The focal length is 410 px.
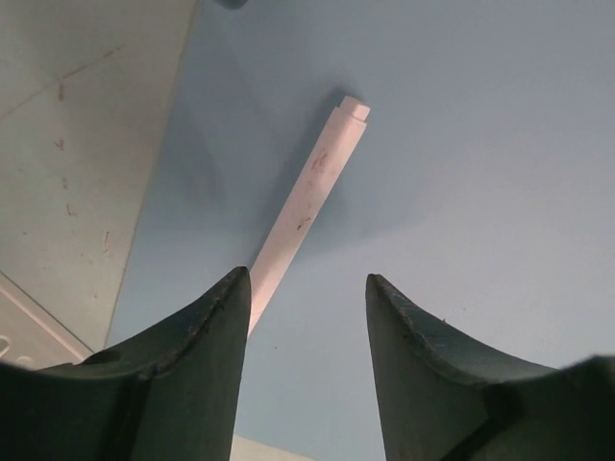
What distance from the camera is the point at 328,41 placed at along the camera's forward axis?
14.1 cm

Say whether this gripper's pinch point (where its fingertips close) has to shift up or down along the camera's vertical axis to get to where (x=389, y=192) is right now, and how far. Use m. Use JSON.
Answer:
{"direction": "up", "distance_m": 0.033}

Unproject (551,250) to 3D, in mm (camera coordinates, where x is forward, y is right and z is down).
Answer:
(167, 99, 8)

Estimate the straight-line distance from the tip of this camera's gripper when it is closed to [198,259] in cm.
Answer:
5.2

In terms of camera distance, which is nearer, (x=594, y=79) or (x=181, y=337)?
(x=181, y=337)

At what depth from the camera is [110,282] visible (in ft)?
0.589

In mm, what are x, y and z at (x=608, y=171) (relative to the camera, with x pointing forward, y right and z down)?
(153, 113, -22)

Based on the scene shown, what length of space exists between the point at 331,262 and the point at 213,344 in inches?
3.33

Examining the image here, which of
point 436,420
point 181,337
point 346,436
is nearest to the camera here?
point 436,420

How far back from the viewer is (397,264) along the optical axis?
0.172 meters

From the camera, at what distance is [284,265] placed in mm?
166

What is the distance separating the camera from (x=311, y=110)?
15.0 centimetres

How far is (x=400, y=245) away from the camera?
16.8cm

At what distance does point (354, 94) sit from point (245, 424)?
0.544 ft

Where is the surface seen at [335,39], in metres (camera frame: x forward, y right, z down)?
(0.141, 0.010, -0.065)

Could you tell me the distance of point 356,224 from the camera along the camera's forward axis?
0.543 feet

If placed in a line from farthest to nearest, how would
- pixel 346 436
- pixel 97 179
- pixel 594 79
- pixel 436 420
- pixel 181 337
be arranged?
pixel 346 436 → pixel 97 179 → pixel 594 79 → pixel 181 337 → pixel 436 420

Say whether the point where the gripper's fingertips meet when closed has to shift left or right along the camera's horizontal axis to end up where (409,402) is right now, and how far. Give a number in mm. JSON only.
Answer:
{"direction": "right", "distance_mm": 21}

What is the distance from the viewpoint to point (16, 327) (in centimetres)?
17.2

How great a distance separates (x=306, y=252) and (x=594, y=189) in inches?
4.49

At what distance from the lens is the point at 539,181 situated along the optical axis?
0.512ft

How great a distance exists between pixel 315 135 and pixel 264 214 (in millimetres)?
37

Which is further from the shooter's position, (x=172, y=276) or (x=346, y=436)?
(x=346, y=436)

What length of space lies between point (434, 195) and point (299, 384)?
0.357ft

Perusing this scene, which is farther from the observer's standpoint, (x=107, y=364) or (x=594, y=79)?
(x=594, y=79)

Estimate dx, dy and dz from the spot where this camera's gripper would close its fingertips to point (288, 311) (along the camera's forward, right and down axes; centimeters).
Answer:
(3.3, -0.7, 1.8)

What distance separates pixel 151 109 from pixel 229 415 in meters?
0.110
